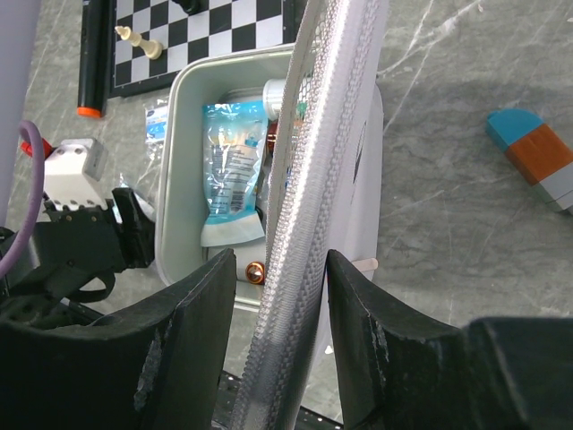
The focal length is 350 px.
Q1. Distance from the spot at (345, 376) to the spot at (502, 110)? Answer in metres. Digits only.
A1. 0.299

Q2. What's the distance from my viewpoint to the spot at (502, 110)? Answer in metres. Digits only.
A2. 0.303

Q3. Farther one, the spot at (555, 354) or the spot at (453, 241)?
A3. spot at (453, 241)

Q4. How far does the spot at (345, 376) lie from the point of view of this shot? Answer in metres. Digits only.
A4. 0.094

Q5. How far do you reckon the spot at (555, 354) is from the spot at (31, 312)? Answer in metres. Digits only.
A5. 0.360

